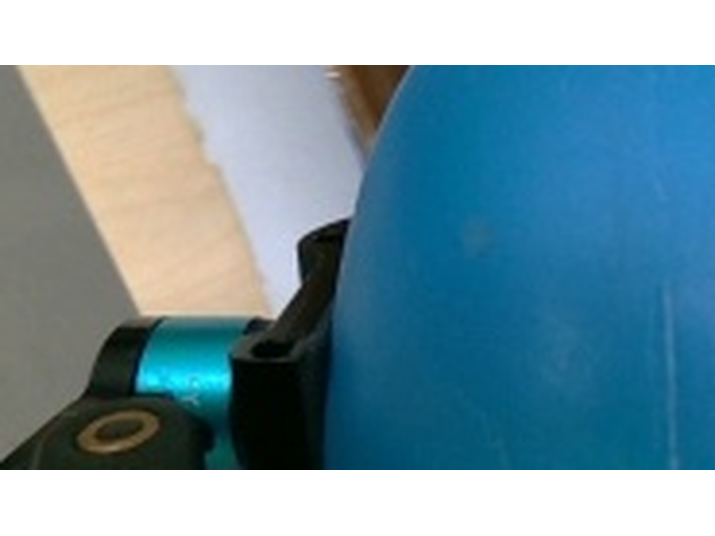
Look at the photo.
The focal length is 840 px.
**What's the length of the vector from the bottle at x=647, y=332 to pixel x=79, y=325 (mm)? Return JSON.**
{"value_mm": 1349}

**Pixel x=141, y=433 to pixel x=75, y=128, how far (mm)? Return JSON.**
{"value_mm": 391}

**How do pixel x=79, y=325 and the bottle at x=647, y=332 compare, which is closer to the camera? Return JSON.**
{"value": "bottle at x=647, y=332"}

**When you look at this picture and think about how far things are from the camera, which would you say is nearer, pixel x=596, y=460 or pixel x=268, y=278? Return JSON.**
{"value": "pixel x=596, y=460"}

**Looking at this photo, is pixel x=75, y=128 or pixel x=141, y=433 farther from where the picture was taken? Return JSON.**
{"value": "pixel x=75, y=128"}

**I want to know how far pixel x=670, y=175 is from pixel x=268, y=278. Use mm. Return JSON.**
{"value_mm": 378}

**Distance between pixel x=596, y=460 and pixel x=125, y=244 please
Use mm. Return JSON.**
{"value_mm": 414}

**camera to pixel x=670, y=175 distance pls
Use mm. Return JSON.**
{"value_mm": 70}

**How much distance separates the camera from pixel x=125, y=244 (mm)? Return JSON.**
{"value_mm": 456}

